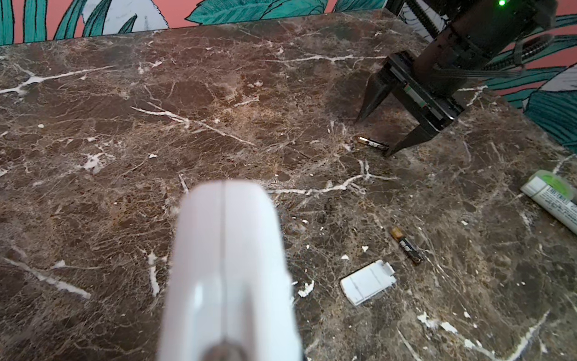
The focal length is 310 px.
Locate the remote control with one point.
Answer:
(226, 278)

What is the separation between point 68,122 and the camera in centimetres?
34.4

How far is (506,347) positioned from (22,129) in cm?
55.5

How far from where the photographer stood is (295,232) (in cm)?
34.5

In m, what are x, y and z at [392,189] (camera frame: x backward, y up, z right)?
(-0.423, -0.010, 0.130)

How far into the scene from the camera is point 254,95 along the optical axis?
0.47 meters

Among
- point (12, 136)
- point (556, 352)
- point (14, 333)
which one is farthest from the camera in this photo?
point (556, 352)

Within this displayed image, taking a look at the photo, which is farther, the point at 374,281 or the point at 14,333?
the point at 374,281

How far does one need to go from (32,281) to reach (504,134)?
26.56 inches

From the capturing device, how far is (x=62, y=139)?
0.33 metres

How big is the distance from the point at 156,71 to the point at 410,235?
40.1cm

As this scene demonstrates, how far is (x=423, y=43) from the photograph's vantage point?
0.71 meters

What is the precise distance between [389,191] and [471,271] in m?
0.12

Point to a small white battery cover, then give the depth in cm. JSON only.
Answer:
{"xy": [368, 282], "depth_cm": 33.2}

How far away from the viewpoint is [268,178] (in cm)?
37.8

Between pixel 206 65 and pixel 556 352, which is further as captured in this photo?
pixel 206 65

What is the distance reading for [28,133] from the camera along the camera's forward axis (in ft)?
1.05

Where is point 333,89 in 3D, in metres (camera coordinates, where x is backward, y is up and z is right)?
(-0.524, 0.141, 0.070)

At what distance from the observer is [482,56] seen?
13.36 inches
